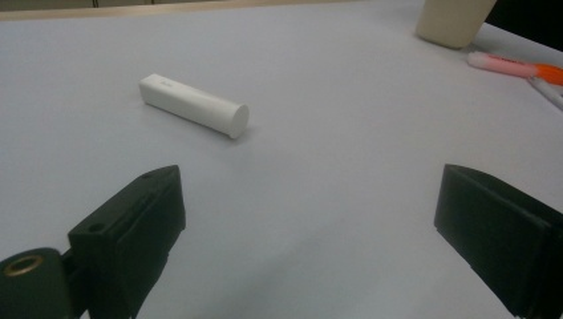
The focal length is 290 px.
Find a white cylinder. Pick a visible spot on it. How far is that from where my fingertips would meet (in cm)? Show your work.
Where the fingertips would meet: at (308, 176), depth: about 11.2 cm
White cylinder: at (194, 104), depth: about 21.1 cm
Ahead = object depth - fingertip depth = 21.1 - 11.2 = 9.9 cm
Right of the fingertips: about -7.4 cm
Down from the fingertips: about -4.7 cm
Total distance = sqrt(ahead^2 + right^2 + down^2) = sqrt(9.9^2 + (-7.4)^2 + (-4.7)^2) = 13.2 cm
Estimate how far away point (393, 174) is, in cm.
21.1
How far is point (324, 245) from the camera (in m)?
0.162
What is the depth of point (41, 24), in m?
0.311
